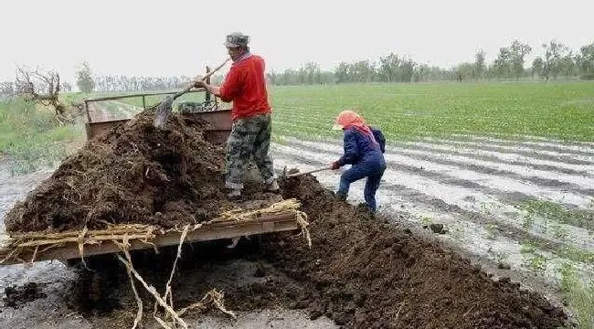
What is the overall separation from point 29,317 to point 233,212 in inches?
83.9

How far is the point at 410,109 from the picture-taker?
1224 inches

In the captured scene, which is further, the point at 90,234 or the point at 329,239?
the point at 329,239

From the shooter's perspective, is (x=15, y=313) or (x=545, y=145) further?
(x=545, y=145)

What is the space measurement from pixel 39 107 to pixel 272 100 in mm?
19012

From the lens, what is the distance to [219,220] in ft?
16.8

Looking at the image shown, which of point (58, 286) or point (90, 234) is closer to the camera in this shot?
point (90, 234)

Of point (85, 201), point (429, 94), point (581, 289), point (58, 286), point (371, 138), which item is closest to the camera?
point (581, 289)

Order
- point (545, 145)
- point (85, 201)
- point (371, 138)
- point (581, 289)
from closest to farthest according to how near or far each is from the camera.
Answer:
1. point (581, 289)
2. point (85, 201)
3. point (371, 138)
4. point (545, 145)

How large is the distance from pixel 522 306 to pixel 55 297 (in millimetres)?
4379

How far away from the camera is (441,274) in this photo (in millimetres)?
4711

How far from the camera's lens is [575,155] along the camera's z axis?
1350 cm

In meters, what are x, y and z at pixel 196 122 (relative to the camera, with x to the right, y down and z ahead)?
(-1.33, -0.56, 7.87)

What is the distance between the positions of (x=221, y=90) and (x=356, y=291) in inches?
97.6

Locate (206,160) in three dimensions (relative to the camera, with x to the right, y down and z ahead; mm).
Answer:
(-1028, -47, 6762)

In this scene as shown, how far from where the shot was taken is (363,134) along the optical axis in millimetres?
7359

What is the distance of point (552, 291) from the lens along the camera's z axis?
215 inches

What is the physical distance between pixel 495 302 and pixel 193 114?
4872mm

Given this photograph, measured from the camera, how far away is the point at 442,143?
1650 cm

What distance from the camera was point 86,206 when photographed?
516 cm

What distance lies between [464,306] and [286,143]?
14.1 meters

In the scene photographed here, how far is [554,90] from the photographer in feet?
151

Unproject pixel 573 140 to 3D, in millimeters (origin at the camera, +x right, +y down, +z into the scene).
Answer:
(7600, -666, 16281)
